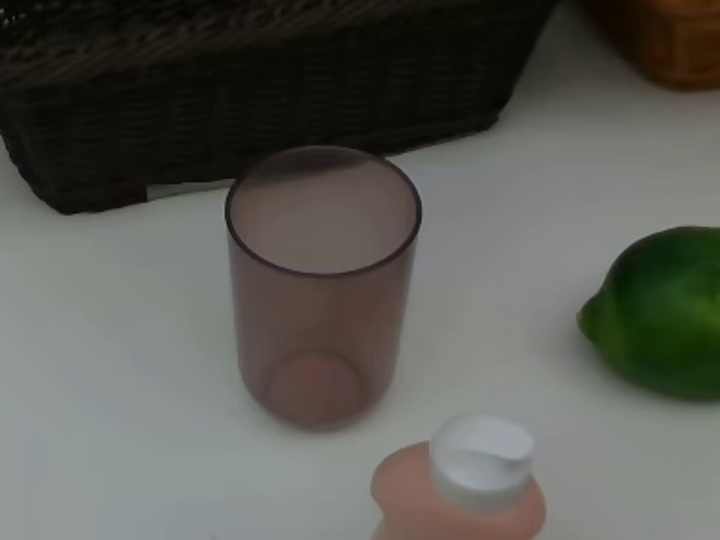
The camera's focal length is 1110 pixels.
Question: Answer true or false: the cup is to the right of the lime.
Answer: False.

Question: If this shot were displayed mirrored, like a selfie preview, is the cup on the right or left of the lime?
Answer: Right.

